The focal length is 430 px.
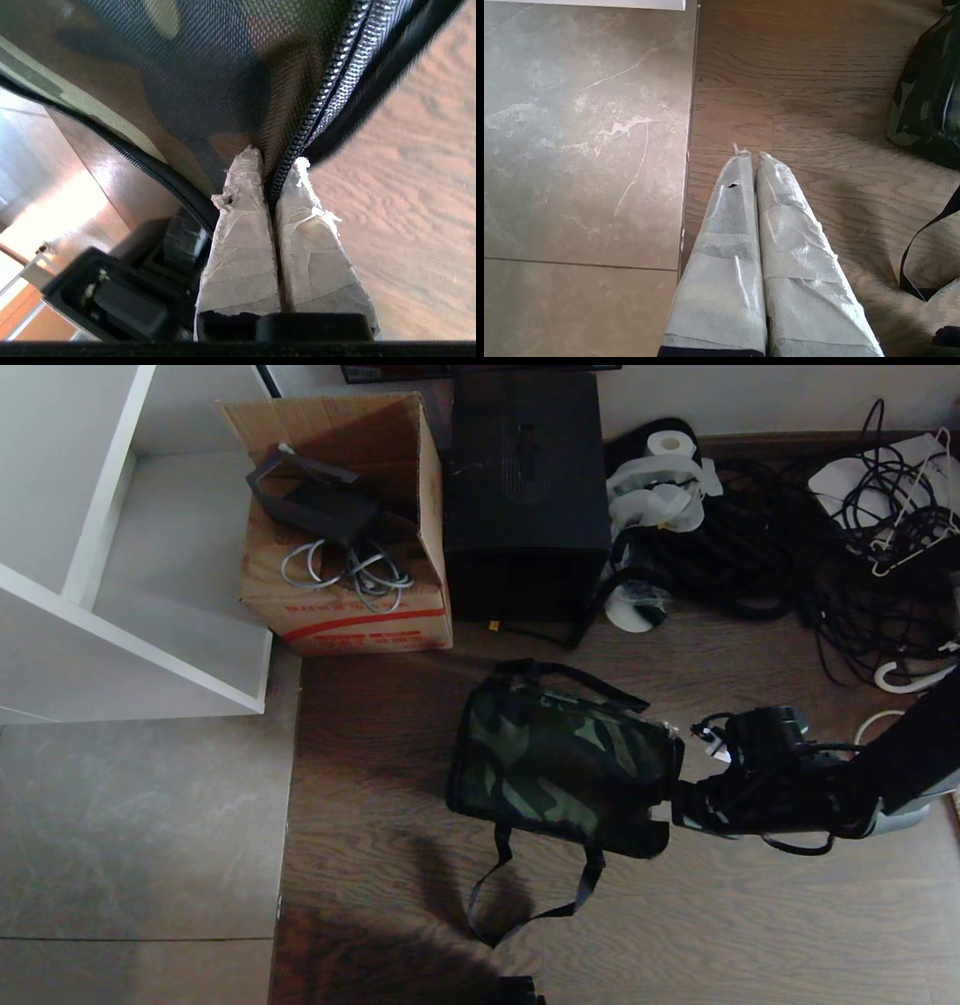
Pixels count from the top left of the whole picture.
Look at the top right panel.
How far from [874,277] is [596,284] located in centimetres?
41.4

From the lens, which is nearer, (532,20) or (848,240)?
(848,240)

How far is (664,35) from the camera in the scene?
2.326 feet

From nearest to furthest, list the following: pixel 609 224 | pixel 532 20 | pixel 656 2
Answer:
pixel 656 2, pixel 609 224, pixel 532 20

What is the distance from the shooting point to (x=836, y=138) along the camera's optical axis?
0.680 metres

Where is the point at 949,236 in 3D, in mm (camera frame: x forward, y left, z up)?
(653, -347, -89)

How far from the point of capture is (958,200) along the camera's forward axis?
0.587 meters

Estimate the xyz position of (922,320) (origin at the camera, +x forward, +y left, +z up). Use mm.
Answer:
(628, -297, -211)

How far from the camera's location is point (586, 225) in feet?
2.097

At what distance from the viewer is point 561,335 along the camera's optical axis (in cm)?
60.7

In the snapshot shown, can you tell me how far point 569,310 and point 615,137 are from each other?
268 millimetres

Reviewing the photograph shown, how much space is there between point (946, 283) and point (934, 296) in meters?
0.027

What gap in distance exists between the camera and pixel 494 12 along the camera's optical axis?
2.327 feet

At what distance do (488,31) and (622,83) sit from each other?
24.6 cm

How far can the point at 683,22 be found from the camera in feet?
2.340

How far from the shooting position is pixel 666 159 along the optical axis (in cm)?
66.6

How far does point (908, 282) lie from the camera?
62.4 cm

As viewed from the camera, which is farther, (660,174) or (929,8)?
(929,8)

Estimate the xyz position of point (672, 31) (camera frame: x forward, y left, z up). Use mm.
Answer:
(710, 83, 243)

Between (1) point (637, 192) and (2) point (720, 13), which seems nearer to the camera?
(1) point (637, 192)

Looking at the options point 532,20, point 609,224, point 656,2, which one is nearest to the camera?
point 656,2

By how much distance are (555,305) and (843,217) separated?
452 millimetres

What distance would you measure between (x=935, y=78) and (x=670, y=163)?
391 millimetres
